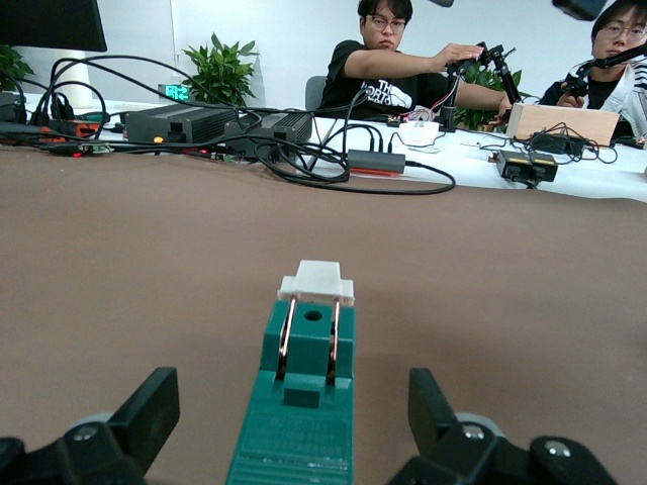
Estimate, in the real 3D scene, the distance from the point at (232, 406) to the point at (605, 375). Report lengths in inches. No need to be exact. Number only.
9
What depth does the camera see the point at (583, 279) at (inches)? No need to be exact. Number only.
14
Can you tell how far the point at (571, 425) is from the camera (inches)? No need to be exact. Number only.
8
